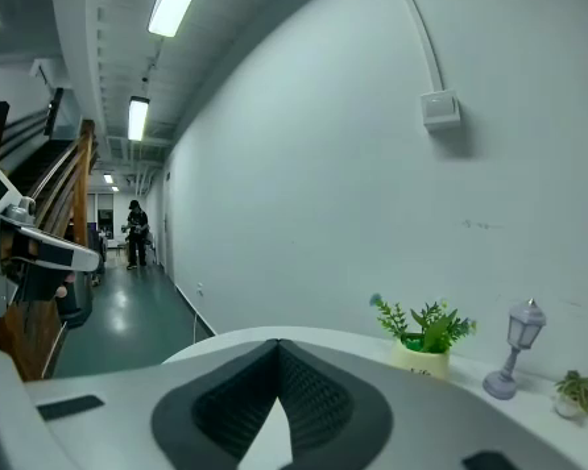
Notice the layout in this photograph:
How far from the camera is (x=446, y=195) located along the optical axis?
41.7 centimetres

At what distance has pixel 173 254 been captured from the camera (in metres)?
2.635

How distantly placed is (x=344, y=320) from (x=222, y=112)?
1597 mm

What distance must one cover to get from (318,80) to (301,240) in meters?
0.630

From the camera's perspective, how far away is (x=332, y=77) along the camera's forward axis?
2.030ft

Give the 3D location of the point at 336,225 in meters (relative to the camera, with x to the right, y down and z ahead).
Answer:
(0.141, -0.031, 0.651)

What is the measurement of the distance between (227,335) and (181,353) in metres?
0.133

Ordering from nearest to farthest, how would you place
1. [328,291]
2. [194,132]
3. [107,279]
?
[328,291] → [194,132] → [107,279]

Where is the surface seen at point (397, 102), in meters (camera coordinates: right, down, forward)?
(0.295, -0.376, 0.477)

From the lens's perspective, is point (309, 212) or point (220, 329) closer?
point (309, 212)

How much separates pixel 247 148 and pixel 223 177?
0.330 m

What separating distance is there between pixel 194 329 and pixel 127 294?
1.448m

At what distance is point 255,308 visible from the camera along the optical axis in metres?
1.005

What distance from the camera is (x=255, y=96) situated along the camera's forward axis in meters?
1.007

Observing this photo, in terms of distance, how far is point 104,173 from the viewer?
3.089 metres

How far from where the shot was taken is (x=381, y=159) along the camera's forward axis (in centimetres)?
53.6

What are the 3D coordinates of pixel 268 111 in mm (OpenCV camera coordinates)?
(-122, -628, 917)

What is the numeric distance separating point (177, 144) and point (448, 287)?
3.355 metres

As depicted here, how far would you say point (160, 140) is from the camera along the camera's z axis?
2.754 metres

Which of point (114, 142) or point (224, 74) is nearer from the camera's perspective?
point (224, 74)

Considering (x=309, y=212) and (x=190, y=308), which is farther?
(x=190, y=308)

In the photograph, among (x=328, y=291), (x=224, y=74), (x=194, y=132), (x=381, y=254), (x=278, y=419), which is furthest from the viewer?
(x=194, y=132)

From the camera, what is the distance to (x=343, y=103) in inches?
23.71
